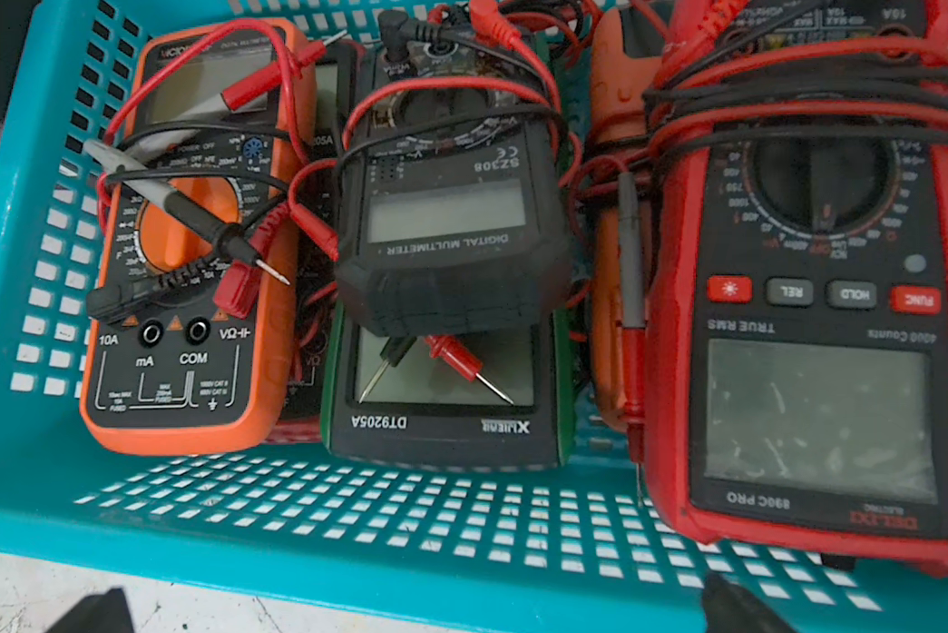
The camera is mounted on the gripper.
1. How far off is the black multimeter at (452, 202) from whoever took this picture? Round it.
About 18 centimeters
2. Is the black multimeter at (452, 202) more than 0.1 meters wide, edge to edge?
No
